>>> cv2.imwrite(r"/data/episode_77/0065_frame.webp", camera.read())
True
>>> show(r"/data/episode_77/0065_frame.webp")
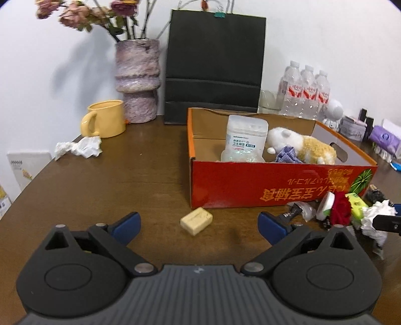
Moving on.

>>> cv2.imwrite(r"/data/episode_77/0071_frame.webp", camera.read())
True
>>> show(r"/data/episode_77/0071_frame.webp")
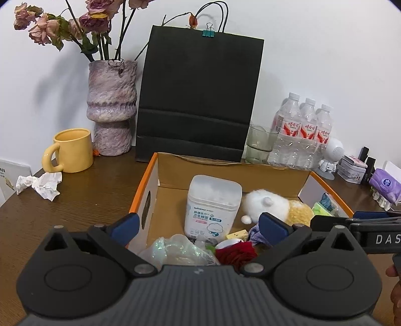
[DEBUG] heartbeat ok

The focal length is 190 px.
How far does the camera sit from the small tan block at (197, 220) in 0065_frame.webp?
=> 7.9 in
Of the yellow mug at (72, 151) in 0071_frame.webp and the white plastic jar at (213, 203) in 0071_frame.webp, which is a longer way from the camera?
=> the yellow mug
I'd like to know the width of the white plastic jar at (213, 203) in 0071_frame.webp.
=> 2.5 in
